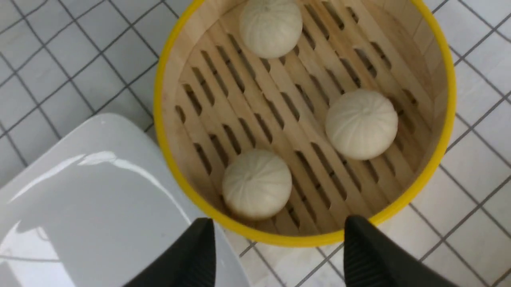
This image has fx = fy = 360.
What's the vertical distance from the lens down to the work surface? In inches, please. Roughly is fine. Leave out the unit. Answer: 12
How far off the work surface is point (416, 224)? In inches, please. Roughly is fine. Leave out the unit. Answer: 0
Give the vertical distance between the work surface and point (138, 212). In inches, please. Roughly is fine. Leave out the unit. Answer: 0
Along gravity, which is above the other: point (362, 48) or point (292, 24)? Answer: point (292, 24)
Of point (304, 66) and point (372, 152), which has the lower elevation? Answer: point (304, 66)
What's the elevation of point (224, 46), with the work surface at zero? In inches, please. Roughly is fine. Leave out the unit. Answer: 1
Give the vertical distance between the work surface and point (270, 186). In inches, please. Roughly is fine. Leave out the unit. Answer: 2
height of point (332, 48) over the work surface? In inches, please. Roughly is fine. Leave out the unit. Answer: 1
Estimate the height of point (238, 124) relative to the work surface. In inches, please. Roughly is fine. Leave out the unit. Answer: 1
